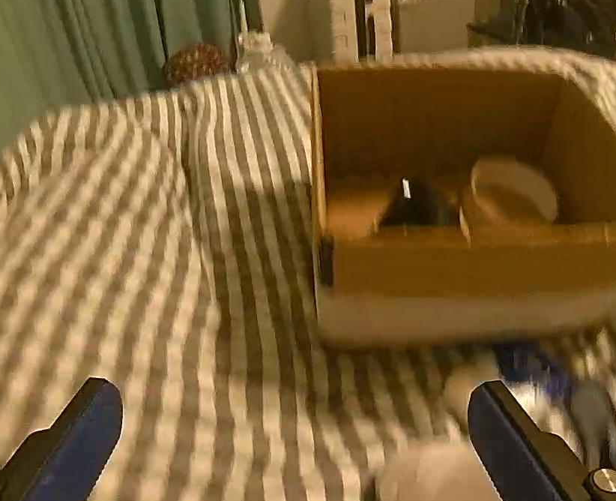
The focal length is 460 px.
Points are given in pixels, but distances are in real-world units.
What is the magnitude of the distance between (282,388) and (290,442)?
36 mm

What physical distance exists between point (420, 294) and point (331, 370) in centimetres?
7.4

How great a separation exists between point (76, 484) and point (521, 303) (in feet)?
0.781

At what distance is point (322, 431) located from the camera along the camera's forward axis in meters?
0.236

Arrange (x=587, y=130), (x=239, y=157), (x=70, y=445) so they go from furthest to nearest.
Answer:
(x=239, y=157), (x=587, y=130), (x=70, y=445)

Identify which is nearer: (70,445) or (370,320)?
(70,445)

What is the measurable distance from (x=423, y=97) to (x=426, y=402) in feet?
0.760

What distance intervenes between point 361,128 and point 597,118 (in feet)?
0.635

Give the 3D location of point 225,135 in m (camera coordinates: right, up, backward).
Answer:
(-0.082, 0.114, -0.443)

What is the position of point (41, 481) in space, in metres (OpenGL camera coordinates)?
(-0.049, -0.042, -0.066)

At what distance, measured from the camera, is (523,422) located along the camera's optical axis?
0.088m

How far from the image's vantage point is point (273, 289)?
314mm

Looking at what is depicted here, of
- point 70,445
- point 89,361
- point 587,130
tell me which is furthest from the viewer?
point 587,130

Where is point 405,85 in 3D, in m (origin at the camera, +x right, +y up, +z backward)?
(0.077, 0.130, -0.341)

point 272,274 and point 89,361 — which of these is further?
point 272,274

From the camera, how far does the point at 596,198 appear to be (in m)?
0.289

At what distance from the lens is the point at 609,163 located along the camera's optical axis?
0.273m

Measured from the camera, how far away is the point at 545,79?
1.040ft

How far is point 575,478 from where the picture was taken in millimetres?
68

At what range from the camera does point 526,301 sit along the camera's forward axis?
0.242 m

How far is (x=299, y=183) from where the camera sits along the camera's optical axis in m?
0.388

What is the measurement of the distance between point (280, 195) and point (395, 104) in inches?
4.74

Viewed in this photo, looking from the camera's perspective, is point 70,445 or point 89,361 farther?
point 89,361
